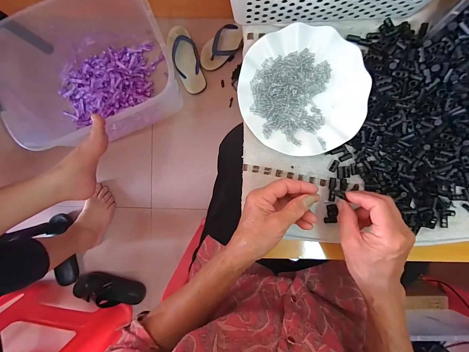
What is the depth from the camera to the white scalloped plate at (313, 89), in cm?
35.6
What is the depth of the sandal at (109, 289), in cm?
86.5
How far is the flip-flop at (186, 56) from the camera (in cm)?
84.4
